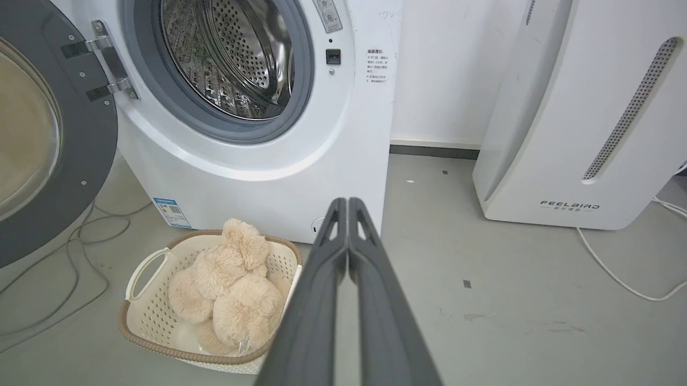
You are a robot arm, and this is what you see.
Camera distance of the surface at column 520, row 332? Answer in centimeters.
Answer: About 53.3 centimeters
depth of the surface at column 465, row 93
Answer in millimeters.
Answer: About 855 millimeters
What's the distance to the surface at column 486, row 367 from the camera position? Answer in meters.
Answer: About 0.488 meters
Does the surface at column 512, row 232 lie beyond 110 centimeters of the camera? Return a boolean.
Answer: False
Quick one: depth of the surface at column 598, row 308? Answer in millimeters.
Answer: About 555 millimeters
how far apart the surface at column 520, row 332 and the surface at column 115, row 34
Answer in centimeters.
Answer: About 95.5 centimeters
